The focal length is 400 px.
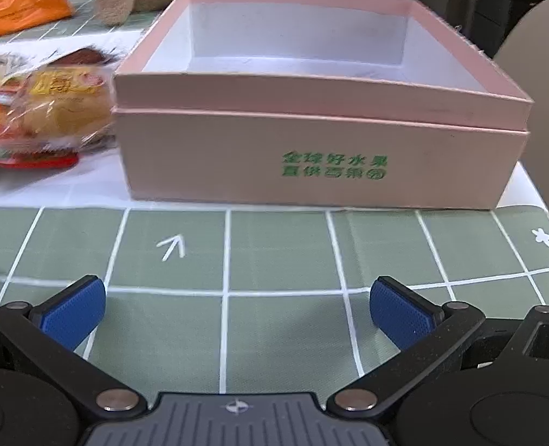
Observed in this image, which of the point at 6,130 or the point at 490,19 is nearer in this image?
the point at 6,130

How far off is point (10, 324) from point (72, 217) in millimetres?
118

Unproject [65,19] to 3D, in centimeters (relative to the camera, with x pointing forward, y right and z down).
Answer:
(42.7, -26.9, -26.3)

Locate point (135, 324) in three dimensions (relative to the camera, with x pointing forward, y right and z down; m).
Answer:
(0.140, -0.050, 0.038)

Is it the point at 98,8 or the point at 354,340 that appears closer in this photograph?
the point at 354,340

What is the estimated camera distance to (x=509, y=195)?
209 millimetres

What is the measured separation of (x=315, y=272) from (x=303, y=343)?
0.111 ft

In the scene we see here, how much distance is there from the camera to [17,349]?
0.063 metres

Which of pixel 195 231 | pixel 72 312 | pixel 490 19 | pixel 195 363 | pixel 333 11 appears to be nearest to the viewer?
pixel 72 312

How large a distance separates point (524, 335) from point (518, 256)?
0.124m

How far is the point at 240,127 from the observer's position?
161 mm

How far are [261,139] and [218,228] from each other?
0.145 feet

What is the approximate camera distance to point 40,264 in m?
0.154

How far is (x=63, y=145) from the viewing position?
197 mm

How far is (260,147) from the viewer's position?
16.9 cm

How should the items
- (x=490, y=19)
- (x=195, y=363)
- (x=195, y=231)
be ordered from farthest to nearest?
(x=490, y=19) > (x=195, y=231) > (x=195, y=363)

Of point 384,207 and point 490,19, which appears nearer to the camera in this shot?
point 384,207

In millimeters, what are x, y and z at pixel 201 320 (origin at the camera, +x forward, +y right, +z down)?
(145, -26, 36)

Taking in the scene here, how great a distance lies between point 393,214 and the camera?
0.192 m

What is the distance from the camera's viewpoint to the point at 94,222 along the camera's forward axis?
17.6cm

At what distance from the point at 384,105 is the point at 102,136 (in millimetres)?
153

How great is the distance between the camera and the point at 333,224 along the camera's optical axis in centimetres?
18.5

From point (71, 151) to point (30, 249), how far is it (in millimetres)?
69
